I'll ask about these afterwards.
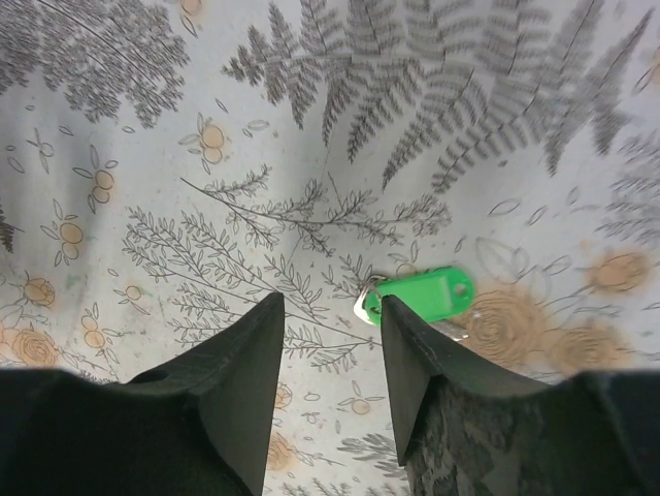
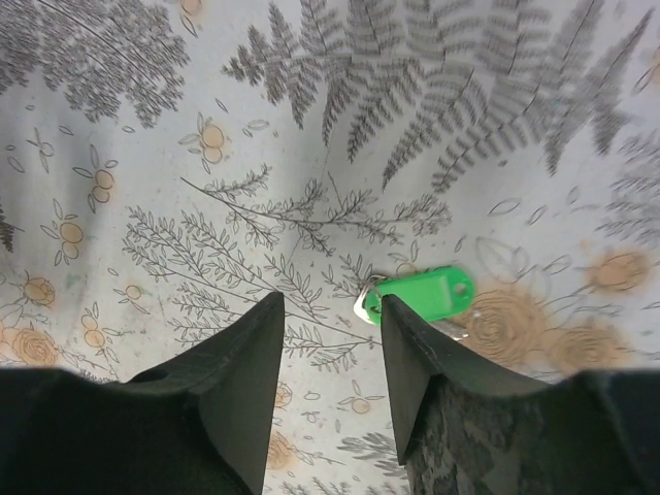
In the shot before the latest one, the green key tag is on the right.
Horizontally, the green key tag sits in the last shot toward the right.
